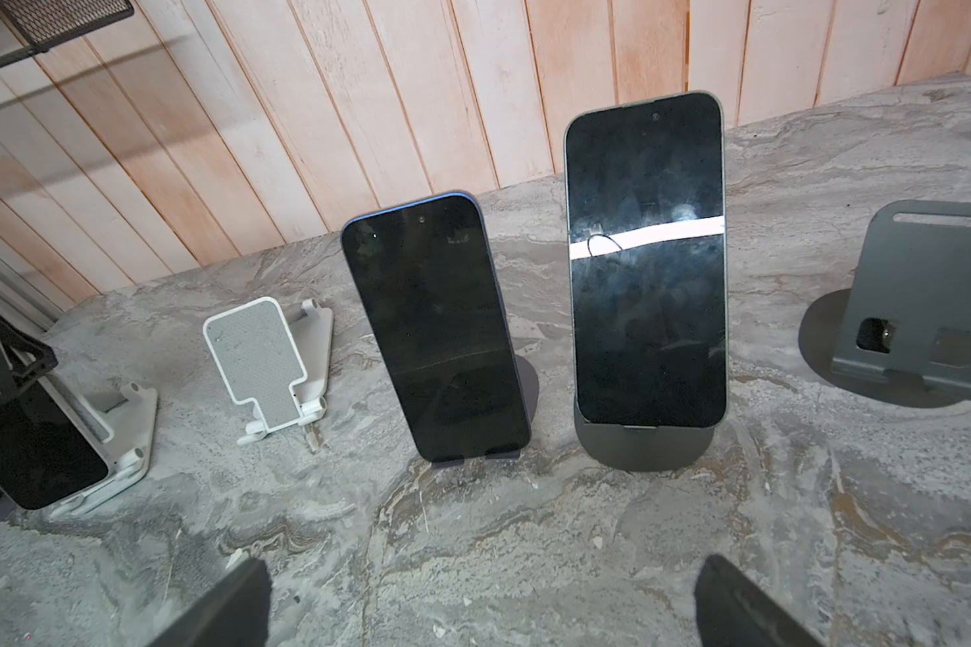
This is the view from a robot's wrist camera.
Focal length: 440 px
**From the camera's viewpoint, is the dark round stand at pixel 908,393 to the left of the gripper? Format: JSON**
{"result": false}

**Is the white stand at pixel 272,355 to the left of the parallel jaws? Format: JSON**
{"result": true}

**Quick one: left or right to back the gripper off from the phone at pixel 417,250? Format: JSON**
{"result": "right"}

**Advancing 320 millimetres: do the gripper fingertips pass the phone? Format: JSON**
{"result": true}

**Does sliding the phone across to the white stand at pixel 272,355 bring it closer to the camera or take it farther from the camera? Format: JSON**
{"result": "farther"}

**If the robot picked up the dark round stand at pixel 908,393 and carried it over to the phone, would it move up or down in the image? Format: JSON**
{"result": "up"}

